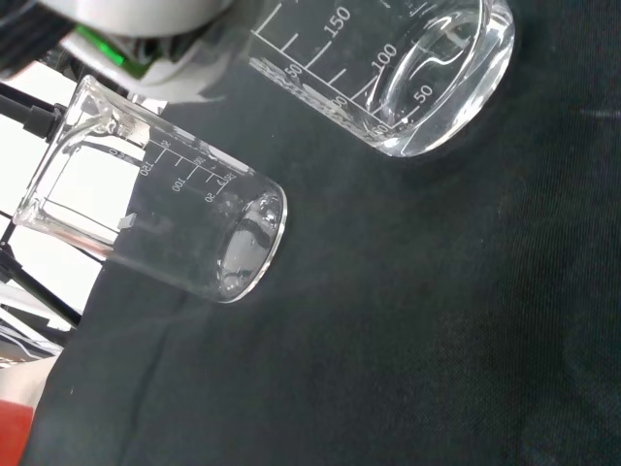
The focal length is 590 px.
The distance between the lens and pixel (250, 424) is 8.5 in.
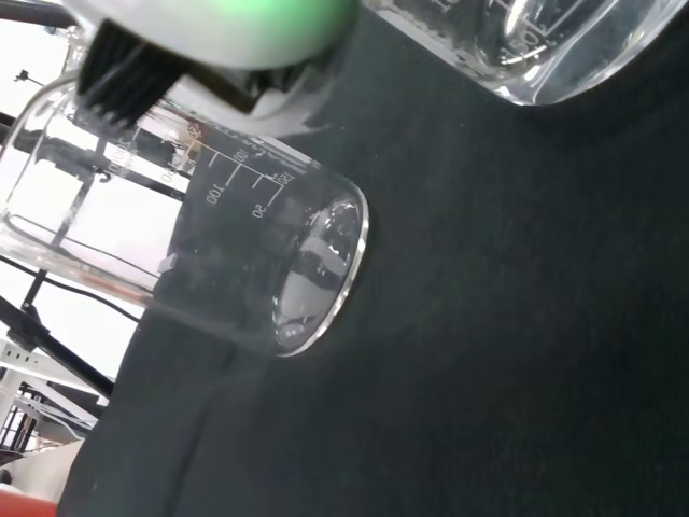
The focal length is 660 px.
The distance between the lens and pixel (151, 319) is 17.4 in.
